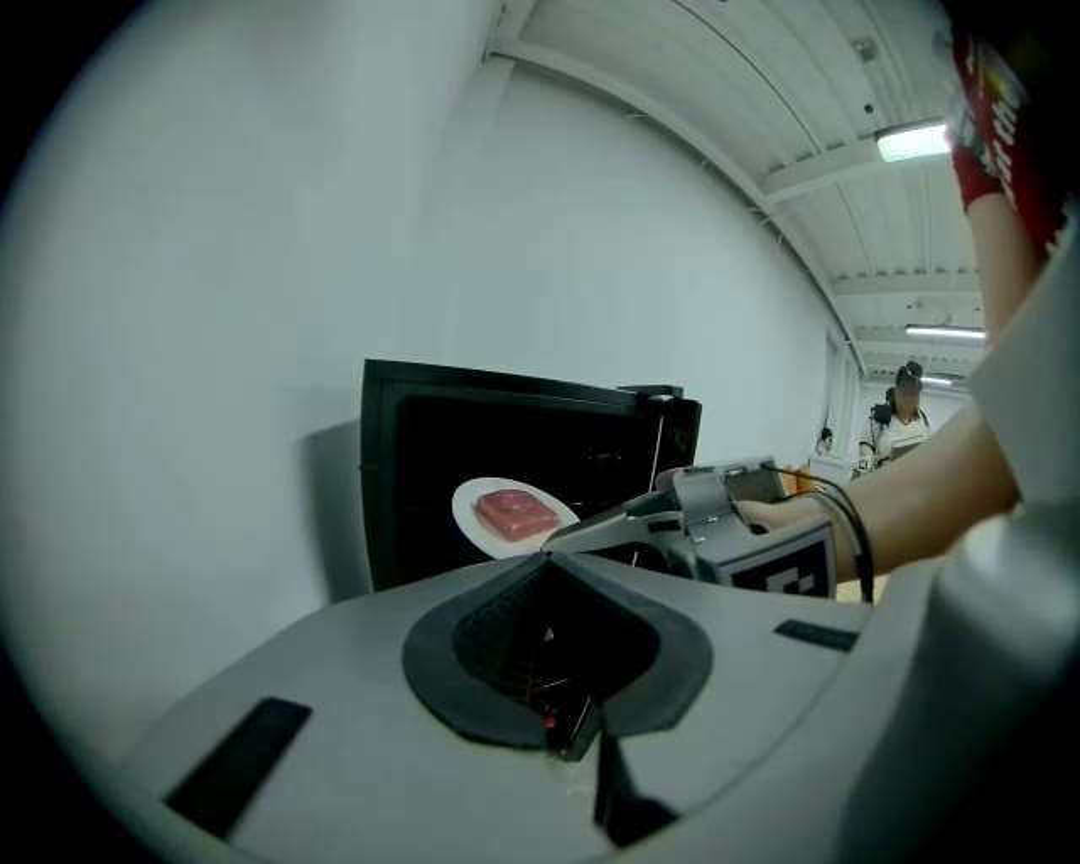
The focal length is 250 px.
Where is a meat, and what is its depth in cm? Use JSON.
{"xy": [515, 513], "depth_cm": 23.1}
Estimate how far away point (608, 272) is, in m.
0.910
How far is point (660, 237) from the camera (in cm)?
98.1
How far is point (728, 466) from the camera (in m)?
0.163
